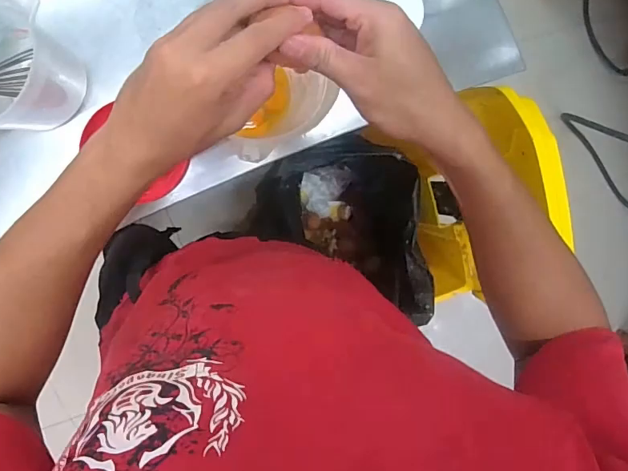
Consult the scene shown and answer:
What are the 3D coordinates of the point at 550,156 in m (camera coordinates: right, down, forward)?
(0.344, -0.120, 0.646)

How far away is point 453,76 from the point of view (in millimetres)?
677

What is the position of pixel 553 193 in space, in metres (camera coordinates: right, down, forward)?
(0.346, -0.069, 0.647)

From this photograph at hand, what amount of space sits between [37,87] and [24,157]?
0.690ft

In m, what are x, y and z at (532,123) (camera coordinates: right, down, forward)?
(0.315, -0.161, 0.640)

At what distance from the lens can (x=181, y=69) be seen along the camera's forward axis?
26.7 cm

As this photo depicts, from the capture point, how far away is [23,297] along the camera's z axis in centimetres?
28.5

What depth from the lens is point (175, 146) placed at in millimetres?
302

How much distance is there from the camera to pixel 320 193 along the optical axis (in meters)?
1.24

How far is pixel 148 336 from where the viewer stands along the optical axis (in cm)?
34.9

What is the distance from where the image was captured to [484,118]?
0.90 m

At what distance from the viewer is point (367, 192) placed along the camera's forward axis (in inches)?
45.98

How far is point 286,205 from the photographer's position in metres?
0.96
